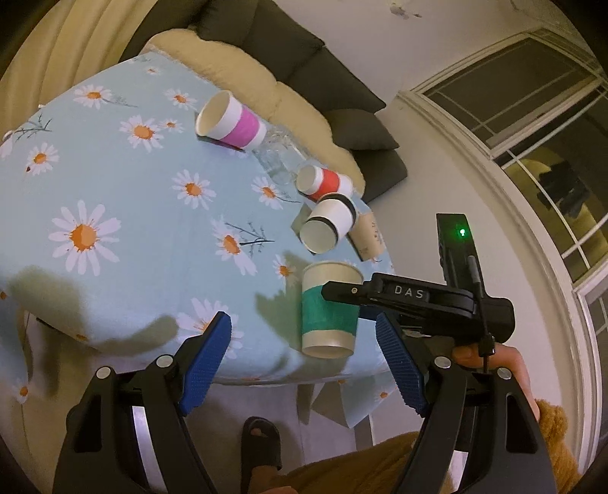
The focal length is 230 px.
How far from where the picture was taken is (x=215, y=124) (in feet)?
0.830

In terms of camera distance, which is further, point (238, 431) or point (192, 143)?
point (238, 431)

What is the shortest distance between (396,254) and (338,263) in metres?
0.805

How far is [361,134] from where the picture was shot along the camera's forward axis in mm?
1008

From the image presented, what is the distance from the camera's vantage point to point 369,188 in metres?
1.096

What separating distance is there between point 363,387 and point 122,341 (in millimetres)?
581

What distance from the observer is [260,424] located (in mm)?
508

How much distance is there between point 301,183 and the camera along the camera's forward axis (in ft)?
1.362

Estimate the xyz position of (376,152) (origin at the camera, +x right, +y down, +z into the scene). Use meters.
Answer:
(0.360, -0.518, 1.085)

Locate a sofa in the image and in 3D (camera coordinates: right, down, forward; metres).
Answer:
(304,76), at (-0.008, -0.975, 1.018)

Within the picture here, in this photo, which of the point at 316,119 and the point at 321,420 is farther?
the point at 316,119

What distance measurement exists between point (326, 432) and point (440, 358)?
33.72 inches

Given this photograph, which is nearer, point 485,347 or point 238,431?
point 485,347

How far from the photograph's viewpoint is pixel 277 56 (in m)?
0.878

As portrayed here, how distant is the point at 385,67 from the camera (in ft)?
3.588

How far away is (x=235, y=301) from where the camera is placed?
0.206 m

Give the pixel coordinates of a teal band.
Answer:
(329, 309)

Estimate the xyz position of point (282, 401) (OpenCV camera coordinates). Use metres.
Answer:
(-0.073, 0.459, 0.628)

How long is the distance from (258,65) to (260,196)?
91.7cm
